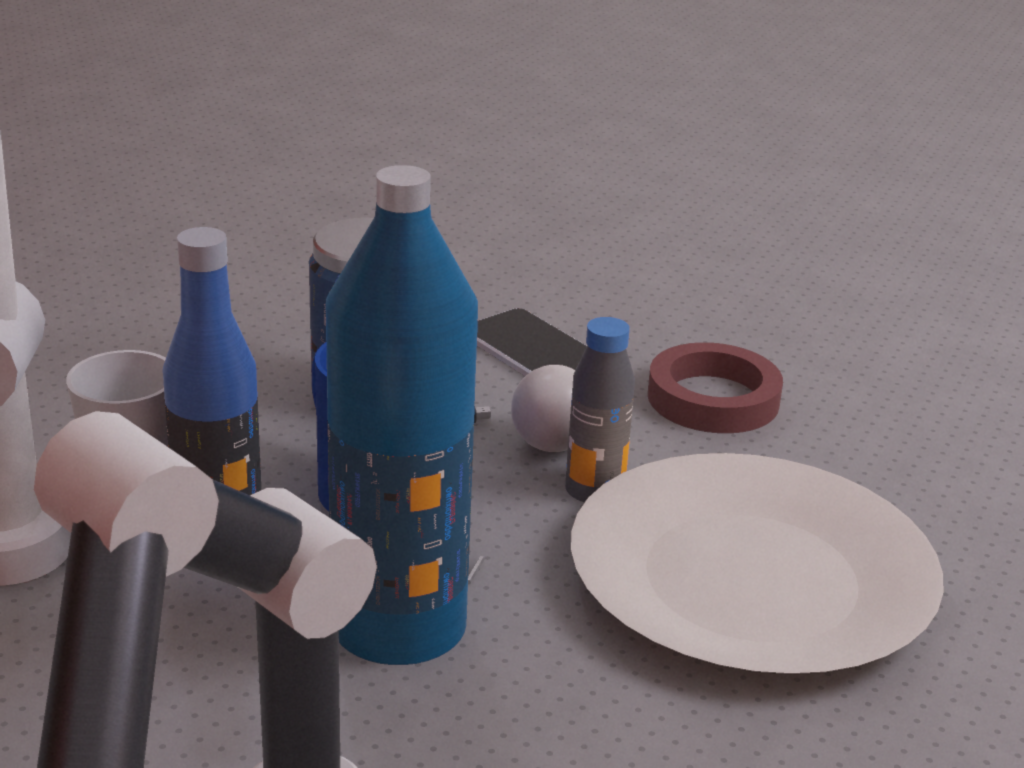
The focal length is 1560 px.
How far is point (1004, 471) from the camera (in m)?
1.210
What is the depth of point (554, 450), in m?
1.188
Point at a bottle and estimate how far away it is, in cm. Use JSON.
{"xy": [403, 424], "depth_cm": 89.2}
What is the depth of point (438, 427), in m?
0.901
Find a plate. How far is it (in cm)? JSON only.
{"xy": [757, 563], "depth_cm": 108.4}
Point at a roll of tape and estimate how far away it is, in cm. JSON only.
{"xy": [713, 407], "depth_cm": 123.0}
